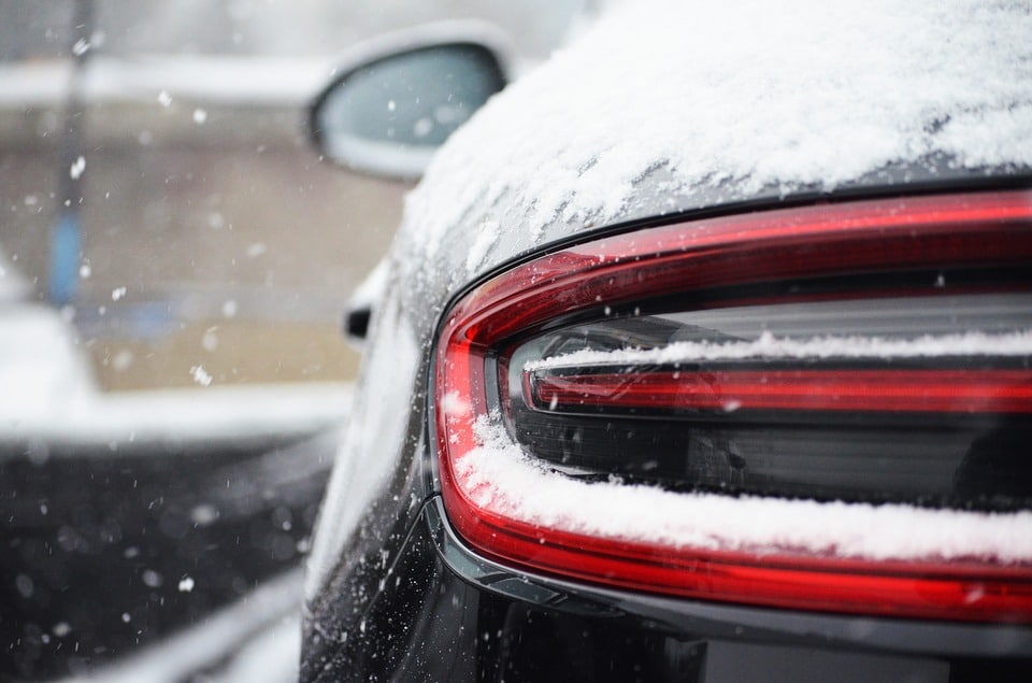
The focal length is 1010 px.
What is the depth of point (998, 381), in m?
0.654
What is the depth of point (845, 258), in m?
0.662
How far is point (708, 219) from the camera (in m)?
0.676
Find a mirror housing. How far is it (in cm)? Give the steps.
Pixel: (406, 98)
Edges: (320, 152), (501, 42)
Apparent span = √((501 − 320)² + (152 − 42)²) = 212 px
True span ≈ 21.0 cm
Depth = focal length × true span ÷ apparent span = 1010 × 21.0 ÷ 212 = 100.0 cm
